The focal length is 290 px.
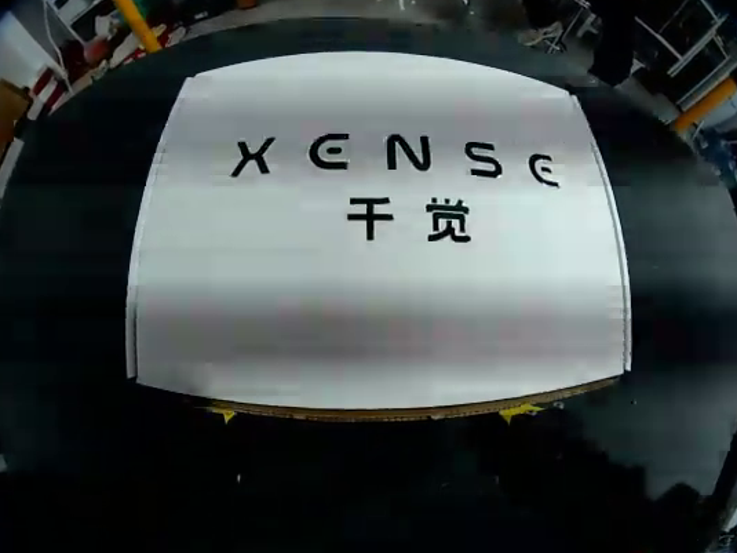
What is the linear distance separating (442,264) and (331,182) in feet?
0.12

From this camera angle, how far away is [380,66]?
0.287ft

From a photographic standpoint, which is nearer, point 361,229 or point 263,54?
point 361,229

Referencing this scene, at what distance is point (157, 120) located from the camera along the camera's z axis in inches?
5.40

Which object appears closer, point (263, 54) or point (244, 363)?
point (244, 363)

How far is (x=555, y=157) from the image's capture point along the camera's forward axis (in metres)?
0.09

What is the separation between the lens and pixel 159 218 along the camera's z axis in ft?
0.24

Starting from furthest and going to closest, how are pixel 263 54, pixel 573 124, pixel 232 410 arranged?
1. pixel 263 54
2. pixel 573 124
3. pixel 232 410

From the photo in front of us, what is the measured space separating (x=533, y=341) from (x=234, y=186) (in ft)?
0.32

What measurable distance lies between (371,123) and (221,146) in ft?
0.16

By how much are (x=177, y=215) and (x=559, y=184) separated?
12.7cm

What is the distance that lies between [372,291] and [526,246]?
0.159 feet

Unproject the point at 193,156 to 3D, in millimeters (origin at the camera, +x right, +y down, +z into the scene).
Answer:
(-58, -41, 79)

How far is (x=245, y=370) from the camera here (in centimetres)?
6.9

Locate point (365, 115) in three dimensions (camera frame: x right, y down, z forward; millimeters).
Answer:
(-1, -52, 83)

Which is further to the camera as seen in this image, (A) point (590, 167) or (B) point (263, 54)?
(B) point (263, 54)

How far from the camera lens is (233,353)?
0.227 ft

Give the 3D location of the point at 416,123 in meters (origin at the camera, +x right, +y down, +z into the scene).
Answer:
(0.015, -0.049, 0.083)

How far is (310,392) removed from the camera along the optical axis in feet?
0.23

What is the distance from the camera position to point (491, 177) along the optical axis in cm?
8.1

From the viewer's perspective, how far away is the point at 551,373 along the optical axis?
0.07 metres

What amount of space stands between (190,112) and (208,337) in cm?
8.4

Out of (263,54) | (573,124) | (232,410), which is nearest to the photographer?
(232,410)
